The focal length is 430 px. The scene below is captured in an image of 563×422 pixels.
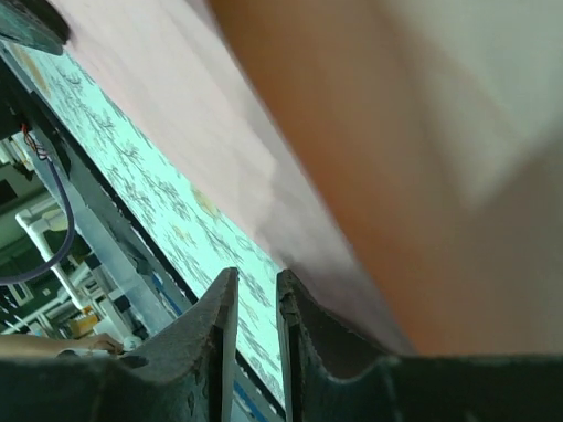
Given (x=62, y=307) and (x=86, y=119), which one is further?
(x=62, y=307)

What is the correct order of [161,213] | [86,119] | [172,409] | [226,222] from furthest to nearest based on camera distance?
[86,119]
[161,213]
[226,222]
[172,409]

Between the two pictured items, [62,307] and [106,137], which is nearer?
[106,137]

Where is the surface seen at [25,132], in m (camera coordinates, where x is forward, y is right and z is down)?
(0.426, -0.258, -0.080)

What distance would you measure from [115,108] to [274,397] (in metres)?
0.20

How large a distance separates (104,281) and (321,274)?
835mm

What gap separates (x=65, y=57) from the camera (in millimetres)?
228

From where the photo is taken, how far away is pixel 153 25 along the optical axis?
12.6 cm

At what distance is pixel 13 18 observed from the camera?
0.17 m

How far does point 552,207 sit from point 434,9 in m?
0.03

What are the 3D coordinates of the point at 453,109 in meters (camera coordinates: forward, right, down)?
(0.063, 0.025, -0.014)

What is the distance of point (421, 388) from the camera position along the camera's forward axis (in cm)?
3.2

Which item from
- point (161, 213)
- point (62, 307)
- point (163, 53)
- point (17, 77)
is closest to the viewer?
point (163, 53)

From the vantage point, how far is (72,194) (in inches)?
21.20

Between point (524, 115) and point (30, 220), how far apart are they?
1.38 meters

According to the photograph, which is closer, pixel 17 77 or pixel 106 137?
pixel 106 137

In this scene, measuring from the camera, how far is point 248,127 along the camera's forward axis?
0.12 meters

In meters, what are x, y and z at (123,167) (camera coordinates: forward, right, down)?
(0.260, -0.096, -0.026)

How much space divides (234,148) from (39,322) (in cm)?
387.9

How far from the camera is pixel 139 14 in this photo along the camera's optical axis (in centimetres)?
13.0

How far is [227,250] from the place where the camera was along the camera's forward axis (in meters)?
0.19

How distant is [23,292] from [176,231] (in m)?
6.90

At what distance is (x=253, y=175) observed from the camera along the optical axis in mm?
130
